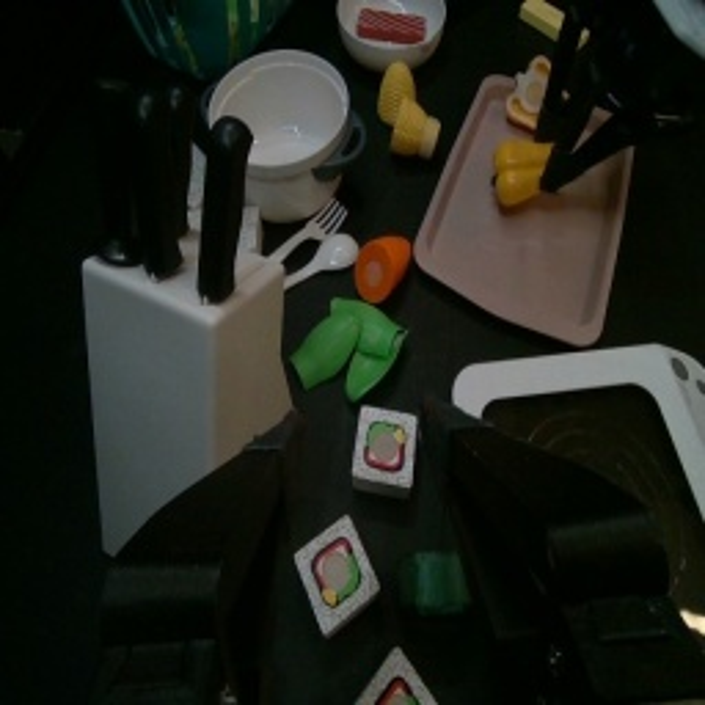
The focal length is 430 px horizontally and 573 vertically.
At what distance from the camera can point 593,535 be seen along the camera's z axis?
2.85 inches

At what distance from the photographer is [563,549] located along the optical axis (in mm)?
72

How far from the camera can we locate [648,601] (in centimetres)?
7.1

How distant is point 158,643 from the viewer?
0.225 ft

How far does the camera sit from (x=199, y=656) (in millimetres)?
68
